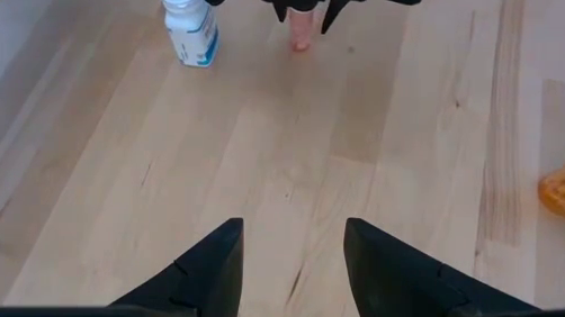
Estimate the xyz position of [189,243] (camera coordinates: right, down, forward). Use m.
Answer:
(-0.084, 0.076, 0.319)

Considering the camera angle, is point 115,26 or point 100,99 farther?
point 115,26

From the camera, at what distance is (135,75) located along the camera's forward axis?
15.60 inches

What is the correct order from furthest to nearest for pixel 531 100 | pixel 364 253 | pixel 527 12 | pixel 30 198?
pixel 527 12
pixel 531 100
pixel 30 198
pixel 364 253

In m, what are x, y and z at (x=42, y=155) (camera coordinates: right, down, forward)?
(-0.247, -0.003, 0.357)

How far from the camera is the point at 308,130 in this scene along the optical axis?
0.363 metres

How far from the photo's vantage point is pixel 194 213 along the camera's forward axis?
0.330m

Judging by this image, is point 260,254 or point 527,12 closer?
point 260,254

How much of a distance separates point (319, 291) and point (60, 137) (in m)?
0.301

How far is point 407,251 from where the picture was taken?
84 mm

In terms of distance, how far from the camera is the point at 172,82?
1.283 feet

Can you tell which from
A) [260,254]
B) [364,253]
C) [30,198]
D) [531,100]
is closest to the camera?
[364,253]

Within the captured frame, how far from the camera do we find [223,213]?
330 mm

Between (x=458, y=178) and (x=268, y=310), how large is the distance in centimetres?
20.8

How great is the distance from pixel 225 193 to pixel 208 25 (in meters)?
0.169

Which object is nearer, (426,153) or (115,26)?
(426,153)

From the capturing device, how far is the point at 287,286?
0.302m

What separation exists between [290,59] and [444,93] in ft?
0.526

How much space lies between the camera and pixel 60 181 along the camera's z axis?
34.5cm

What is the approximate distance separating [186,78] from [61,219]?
19.0cm

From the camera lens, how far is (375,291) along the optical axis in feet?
0.264

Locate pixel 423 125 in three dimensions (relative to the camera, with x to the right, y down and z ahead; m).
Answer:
(0.136, -0.032, 0.364)

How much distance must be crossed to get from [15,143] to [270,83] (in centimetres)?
27.6
